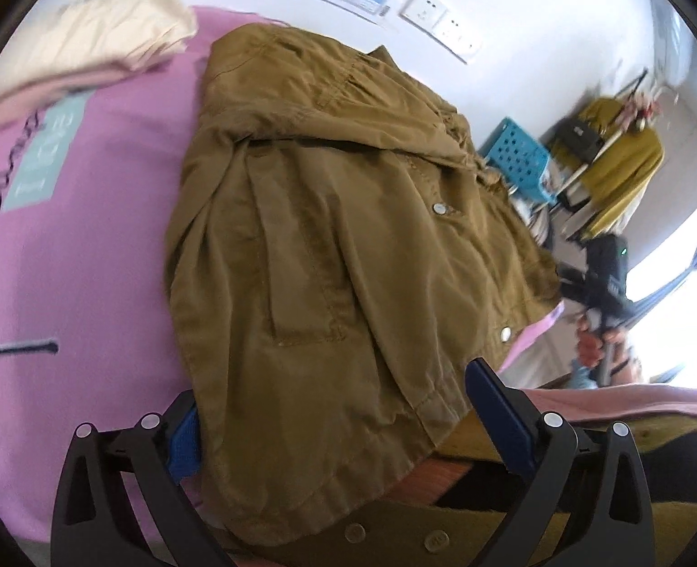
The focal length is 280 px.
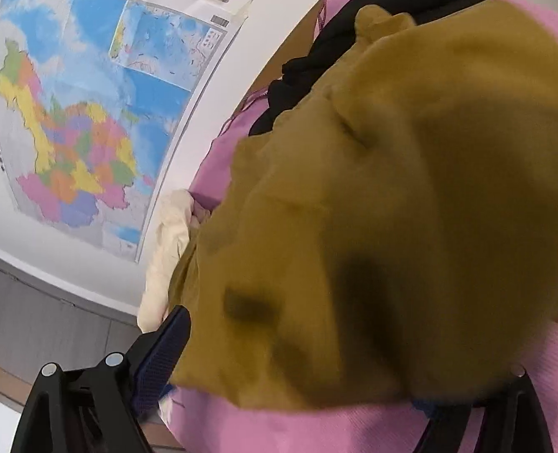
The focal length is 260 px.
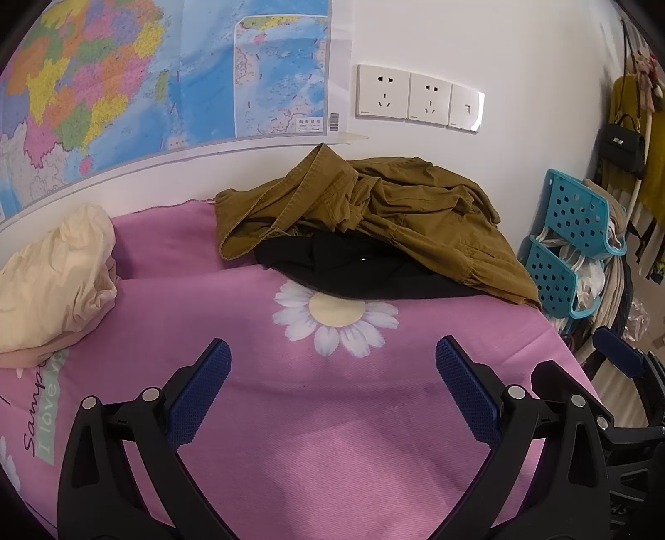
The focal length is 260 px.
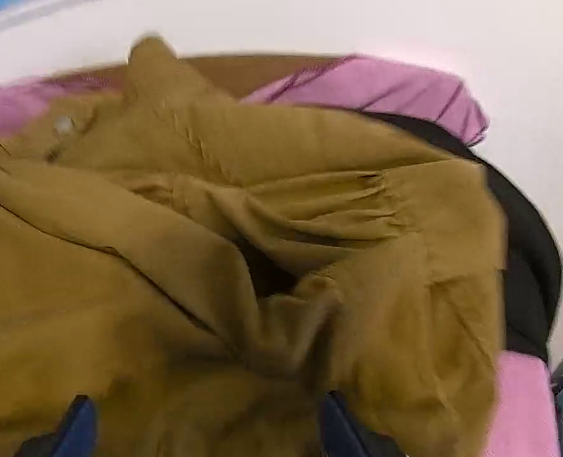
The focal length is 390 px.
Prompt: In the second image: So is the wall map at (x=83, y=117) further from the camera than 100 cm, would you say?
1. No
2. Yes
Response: 1

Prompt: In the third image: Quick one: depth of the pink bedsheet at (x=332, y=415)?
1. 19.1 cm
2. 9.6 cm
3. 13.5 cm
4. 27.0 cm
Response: 1

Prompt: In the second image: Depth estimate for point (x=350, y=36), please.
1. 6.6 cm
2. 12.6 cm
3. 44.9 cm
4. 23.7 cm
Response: 4

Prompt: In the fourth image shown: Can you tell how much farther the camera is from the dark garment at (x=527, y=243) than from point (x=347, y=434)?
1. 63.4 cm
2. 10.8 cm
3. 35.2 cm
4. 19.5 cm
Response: 2

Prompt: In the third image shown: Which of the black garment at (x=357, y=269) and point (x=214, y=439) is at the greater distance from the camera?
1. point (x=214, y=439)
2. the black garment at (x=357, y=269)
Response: 2

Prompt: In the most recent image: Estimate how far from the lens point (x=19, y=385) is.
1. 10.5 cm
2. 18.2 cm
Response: 1

